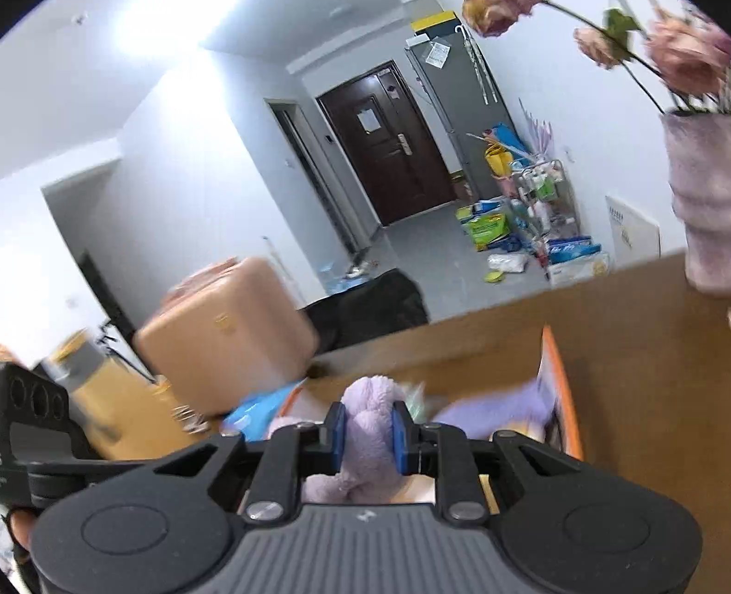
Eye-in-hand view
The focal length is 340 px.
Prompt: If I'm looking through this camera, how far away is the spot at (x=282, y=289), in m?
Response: 0.58 m

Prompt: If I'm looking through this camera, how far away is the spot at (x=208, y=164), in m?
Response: 2.59 m

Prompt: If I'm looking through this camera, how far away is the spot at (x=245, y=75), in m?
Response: 2.79 m

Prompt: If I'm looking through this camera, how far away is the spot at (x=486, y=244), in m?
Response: 2.59 m

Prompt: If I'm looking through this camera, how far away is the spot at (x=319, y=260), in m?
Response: 3.07 m

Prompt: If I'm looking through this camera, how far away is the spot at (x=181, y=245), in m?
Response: 3.02 m

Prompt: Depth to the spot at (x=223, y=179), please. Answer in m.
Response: 2.64 m

